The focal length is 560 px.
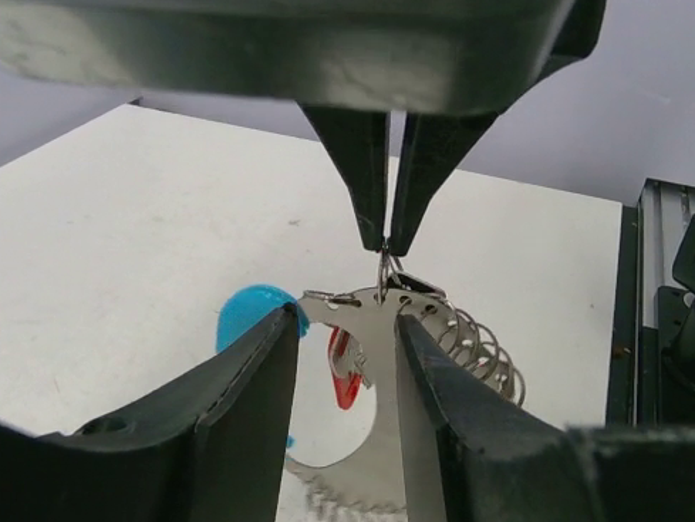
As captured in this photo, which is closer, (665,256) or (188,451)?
(188,451)

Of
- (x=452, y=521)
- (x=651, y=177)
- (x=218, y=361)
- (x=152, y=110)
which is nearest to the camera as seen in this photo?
(x=452, y=521)

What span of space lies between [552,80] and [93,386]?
1.815ft

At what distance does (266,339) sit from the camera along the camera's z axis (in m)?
0.118

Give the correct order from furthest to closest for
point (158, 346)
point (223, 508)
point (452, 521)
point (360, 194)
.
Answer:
1. point (158, 346)
2. point (360, 194)
3. point (223, 508)
4. point (452, 521)

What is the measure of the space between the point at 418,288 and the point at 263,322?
2.79 inches

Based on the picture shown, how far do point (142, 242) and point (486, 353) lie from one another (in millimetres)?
445

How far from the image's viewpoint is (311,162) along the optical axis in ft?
2.273

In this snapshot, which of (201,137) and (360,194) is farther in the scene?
(201,137)

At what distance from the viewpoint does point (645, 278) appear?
0.517 m

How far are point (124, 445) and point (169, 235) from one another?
1.750ft

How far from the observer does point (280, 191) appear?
639 mm

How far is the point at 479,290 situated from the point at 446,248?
6.7 cm

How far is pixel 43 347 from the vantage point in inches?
17.51

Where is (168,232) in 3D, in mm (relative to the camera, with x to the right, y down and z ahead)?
(-182, -29, 572)

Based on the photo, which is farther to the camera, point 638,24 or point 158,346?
point 638,24

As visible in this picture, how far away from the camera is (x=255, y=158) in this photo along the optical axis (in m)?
0.703

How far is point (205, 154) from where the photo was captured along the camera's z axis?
2.325 feet

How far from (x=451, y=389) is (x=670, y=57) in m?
0.618

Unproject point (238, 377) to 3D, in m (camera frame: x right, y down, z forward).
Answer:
(-0.019, 0.020, 0.096)

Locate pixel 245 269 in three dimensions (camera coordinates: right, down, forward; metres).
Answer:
(-0.095, 0.008, 0.526)

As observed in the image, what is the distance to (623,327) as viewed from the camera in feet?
1.536

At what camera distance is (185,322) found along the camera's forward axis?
0.469m
